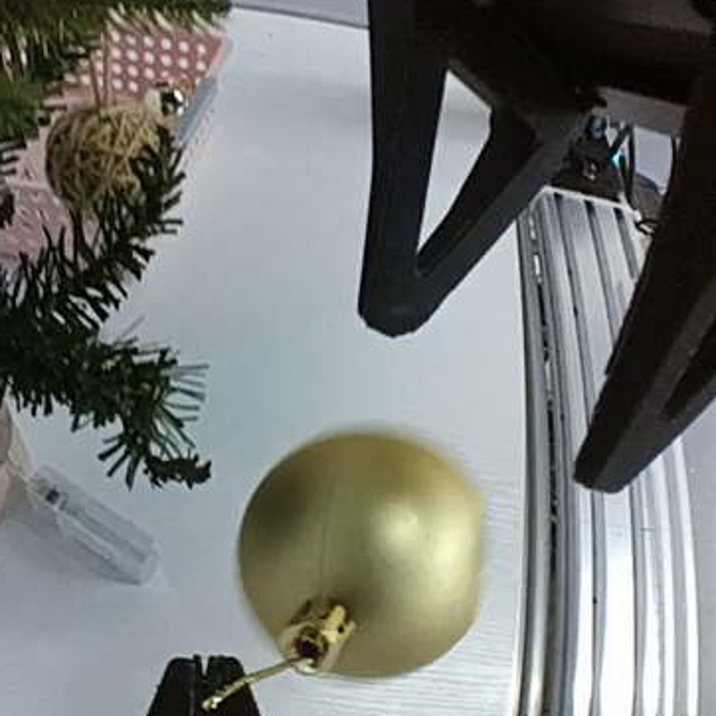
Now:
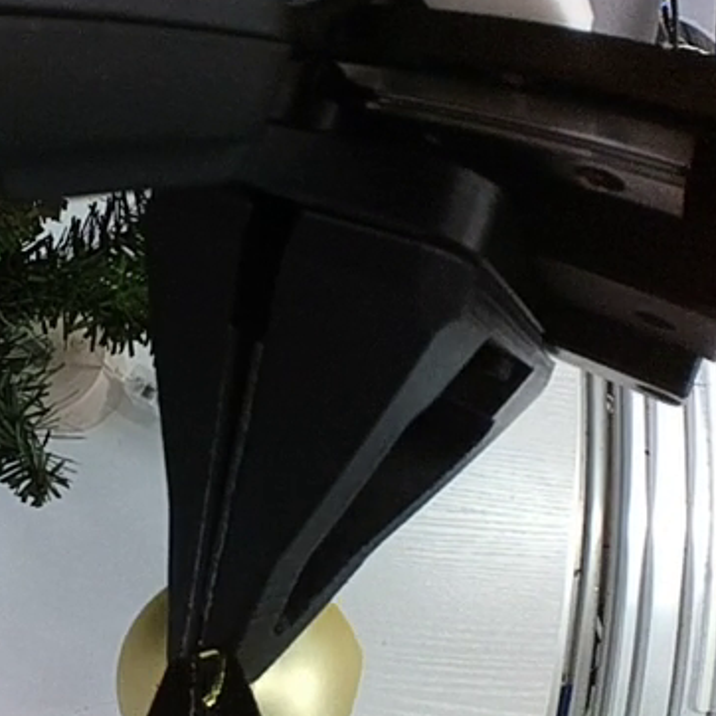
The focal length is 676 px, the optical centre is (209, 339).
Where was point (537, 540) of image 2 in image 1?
[473, 692]
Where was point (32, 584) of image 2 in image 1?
out of view
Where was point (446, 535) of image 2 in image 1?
[373, 682]
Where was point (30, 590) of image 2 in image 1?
out of view
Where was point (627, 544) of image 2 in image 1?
[573, 697]
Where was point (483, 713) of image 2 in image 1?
out of view
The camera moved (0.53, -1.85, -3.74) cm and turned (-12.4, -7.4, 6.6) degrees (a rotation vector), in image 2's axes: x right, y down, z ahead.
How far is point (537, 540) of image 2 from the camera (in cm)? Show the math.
Match in image 1: (473, 692)
Lens distortion: too large to triangulate
Depth ≈ 35.3 cm
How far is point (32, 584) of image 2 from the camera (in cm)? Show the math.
Match in image 1: out of view, so can't triangulate
Depth ≈ 38.7 cm
